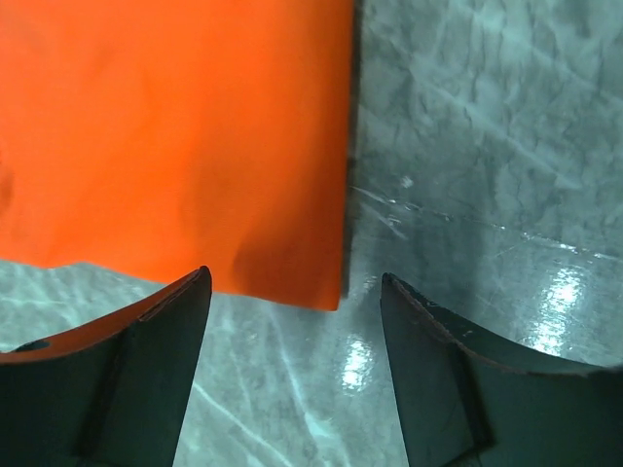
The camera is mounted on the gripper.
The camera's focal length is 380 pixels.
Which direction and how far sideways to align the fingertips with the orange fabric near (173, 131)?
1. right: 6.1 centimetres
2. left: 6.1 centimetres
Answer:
2.
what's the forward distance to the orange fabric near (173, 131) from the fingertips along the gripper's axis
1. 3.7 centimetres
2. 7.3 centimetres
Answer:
2.
